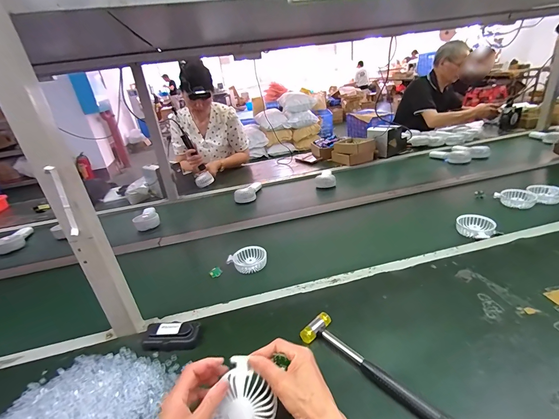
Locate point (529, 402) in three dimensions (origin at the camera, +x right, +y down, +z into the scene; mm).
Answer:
(346, 268, 392)

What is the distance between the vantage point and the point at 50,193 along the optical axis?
1.424 ft

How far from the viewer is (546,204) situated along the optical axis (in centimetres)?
86.3

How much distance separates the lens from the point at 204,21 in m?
0.86

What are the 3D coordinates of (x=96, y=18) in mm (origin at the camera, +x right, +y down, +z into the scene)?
(-461, -483, 713)

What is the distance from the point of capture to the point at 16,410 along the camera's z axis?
442 millimetres

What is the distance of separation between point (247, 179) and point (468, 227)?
3.178 feet

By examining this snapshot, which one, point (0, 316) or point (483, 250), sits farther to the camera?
point (0, 316)

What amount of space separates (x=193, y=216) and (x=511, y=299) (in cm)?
104.0

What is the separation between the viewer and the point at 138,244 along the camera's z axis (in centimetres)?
90.9

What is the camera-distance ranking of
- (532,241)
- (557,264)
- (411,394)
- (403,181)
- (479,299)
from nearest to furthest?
(411,394)
(479,299)
(557,264)
(532,241)
(403,181)

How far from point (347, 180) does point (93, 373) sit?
3.631ft

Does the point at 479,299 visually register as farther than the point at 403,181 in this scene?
No

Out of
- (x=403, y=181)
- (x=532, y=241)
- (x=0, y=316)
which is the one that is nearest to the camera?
(x=532, y=241)

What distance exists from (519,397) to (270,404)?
351 millimetres

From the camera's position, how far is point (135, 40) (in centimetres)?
88.4

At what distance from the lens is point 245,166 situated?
5.371 ft

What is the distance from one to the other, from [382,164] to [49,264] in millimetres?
1355

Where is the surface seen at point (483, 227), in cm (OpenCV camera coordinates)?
(54.4, 4.8, 75.7)

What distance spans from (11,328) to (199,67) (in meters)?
1.16

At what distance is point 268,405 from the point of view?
1.231ft

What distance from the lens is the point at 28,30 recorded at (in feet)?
2.35

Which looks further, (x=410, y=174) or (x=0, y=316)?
(x=410, y=174)
